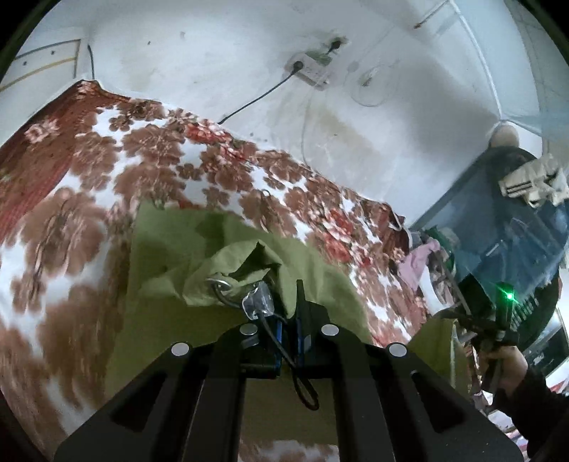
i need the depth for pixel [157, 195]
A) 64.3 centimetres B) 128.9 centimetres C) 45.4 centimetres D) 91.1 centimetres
C
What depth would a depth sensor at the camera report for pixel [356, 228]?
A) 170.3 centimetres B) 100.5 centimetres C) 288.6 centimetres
B
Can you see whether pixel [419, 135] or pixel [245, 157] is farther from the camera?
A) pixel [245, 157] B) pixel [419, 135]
B
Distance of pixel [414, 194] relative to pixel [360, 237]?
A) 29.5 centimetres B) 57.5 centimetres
B
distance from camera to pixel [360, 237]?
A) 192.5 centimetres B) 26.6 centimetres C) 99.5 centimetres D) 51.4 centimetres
C
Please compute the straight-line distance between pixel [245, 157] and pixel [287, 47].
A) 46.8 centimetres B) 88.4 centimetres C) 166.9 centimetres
A
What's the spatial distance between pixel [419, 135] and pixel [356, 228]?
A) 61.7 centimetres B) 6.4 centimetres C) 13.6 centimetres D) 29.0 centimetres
A
